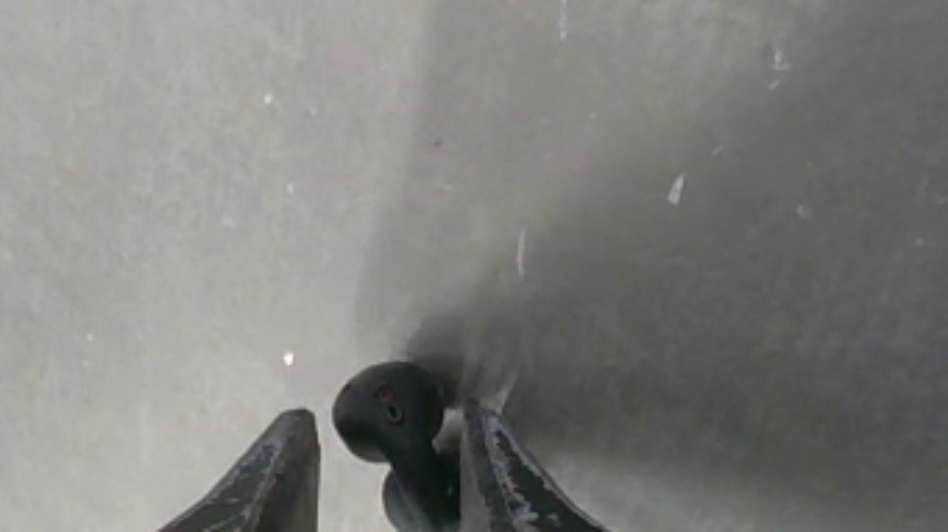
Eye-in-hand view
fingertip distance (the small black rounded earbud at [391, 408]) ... 0.4 centimeters
